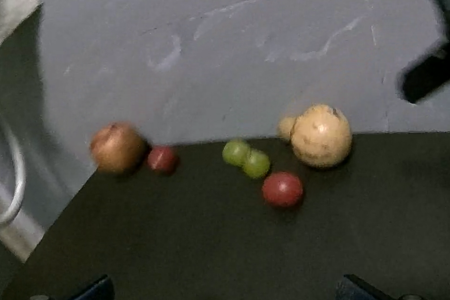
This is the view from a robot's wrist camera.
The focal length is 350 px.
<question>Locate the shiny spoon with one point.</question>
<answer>Not visible</answer>
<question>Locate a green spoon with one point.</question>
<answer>Not visible</answer>
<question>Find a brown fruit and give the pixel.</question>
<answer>x=117, y=148</answer>
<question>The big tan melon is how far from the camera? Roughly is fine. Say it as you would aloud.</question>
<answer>Twenty-six centimetres</answer>
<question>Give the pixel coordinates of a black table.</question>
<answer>x=269, y=257</answer>
